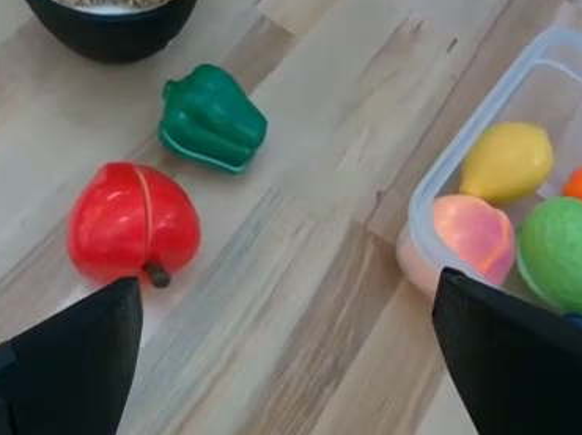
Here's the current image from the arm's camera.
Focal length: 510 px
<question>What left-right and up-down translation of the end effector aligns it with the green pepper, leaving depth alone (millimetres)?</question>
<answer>Left 23 millimeters, up 8 millimeters</answer>
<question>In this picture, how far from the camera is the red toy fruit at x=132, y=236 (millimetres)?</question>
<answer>213 millimeters</answer>
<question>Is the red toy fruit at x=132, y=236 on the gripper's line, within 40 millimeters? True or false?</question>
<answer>False</answer>
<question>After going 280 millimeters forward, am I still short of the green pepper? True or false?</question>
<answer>False</answer>
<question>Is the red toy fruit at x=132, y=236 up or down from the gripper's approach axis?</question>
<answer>Down</answer>
